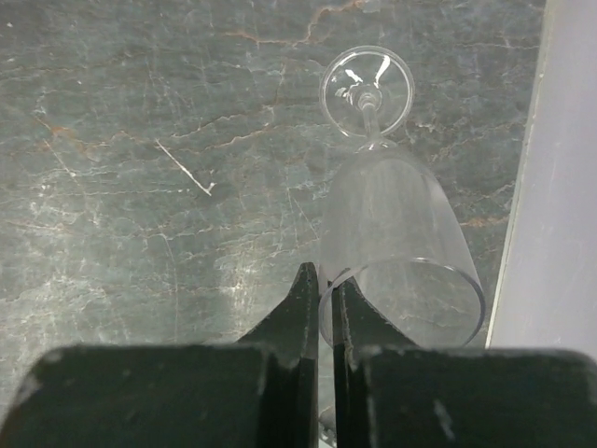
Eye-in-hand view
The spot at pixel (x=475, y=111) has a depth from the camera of 0.440 m.
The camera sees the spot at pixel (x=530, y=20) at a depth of 0.442 m.
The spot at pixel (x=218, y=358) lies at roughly 0.034 m from the camera.
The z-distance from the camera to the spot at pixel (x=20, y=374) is 0.378 m.
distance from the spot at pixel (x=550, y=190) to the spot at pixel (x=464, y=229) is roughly 0.123 m
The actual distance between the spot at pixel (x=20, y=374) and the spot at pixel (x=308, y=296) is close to 0.385 m.
